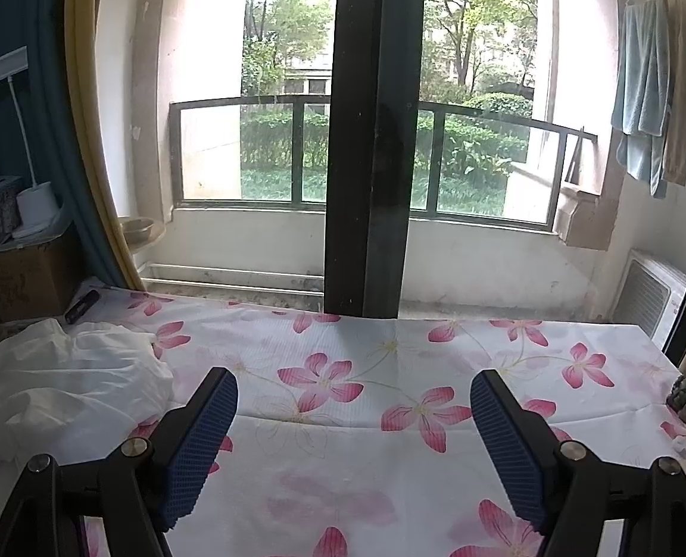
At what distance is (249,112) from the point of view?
1790 millimetres

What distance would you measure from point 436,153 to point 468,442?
174.2cm

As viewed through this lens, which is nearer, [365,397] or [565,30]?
[365,397]

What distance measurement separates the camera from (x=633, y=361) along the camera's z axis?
41.4 centimetres

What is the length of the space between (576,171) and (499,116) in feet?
1.944

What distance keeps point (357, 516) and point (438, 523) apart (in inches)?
2.67

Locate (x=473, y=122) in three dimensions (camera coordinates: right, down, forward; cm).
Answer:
(68.3, -82.6, 173.6)

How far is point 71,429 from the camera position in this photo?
246mm

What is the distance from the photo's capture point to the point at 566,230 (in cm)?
174.9

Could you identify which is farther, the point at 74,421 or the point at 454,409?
the point at 454,409

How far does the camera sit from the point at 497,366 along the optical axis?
0.441 meters

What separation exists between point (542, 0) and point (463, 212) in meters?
1.398

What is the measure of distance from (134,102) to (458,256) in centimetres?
197.4

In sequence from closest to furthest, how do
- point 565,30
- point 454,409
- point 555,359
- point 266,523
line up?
point 266,523 → point 454,409 → point 555,359 → point 565,30

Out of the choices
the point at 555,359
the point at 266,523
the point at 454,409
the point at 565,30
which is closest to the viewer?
the point at 266,523

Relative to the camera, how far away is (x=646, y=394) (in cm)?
34.8

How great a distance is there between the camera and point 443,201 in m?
1.930

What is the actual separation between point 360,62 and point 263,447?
49.4cm

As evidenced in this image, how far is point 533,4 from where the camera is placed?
1417mm

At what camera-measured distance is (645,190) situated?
1.526 metres

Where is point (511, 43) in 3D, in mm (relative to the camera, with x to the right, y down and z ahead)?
(906, -1289, 1552)

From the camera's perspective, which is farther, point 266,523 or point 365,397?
point 365,397

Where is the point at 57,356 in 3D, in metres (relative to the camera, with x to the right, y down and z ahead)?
(-0.317, 0.085, 0.310)
